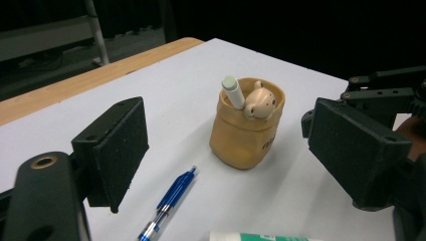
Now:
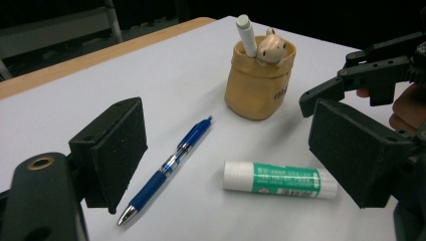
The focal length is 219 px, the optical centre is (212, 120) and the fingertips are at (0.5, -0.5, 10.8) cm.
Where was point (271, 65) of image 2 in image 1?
[260, 120]
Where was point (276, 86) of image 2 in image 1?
[265, 137]
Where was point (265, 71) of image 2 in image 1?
[253, 125]
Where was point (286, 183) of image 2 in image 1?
out of view
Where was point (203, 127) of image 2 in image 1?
[186, 181]
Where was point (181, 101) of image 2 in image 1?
[162, 145]
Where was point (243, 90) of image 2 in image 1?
[230, 140]
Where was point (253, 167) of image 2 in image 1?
[240, 238]
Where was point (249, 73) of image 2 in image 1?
[236, 125]
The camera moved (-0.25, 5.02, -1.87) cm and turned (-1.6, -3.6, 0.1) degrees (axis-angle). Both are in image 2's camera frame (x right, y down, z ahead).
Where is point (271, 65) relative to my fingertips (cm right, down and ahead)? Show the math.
Match in image 1: (260, 120)
Lens distortion: small
Without the rotation = (260, 120) rotated by (1.6, 3.6, -0.1) degrees = (275, 114)
Disparity in y = 114 − 65 = 49 px
Pixels from centre = 114 − 120 = -6 px
Depth = (focal length × move down − pixels from centre × move ahead) ÷ disparity = (219 × 5.02 − (-6) × (-1.87)) ÷ 49 = (1099.38 − 11.22) ÷ 49 = 1088.16 ÷ 49 = 22.2 cm
Right of the camera = (x − centre x) × depth ÷ focal length = (271 − 212) × 22.2 ÷ 219 = 6.0 cm
Down from the camera = (y − centre y) × depth ÷ focal length = (65 − 120) × 22.2 ÷ 219 = -5.6 cm
Offset = (right, down, depth) − fingertips = (6.0, -5.6, 22.2) − (0.5, -0.5, 10.8) = (5.5, -5.1, 11.4) cm
Between the fingers? no
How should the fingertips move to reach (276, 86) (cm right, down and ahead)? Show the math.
Match in image 1: (265, 137)
Lens distortion: small
Without the rotation = (265, 137) rotated by (1.6, 3.6, -0.1) degrees = (280, 131)
Disparity in y = 131 − 86 = 45 px
Pixels from centre = 131 − 120 = 11 px
Depth = (focal length × move down − pixels from centre × move ahead) ÷ disparity = (219 × 5.02 − 11 × (-1.87)) ÷ 45 = (1099.38 − (-20.57)) ÷ 45 = 1119.95 ÷ 45 = 24.9 cm
Right of the camera = (x − centre x) × depth ÷ focal length = (276 − 212) × 24.9 ÷ 219 = 7.3 cm
Down from the camera = (y − centre y) × depth ÷ focal length = (86 − 120) × 24.9 ÷ 219 = -3.9 cm
Offset = (right, down, depth) − fingertips = (7.3, -3.9, 24.9) − (0.5, -0.5, 10.8) = (6.8, -3.4, 14.1) cm
Between the fingers? no
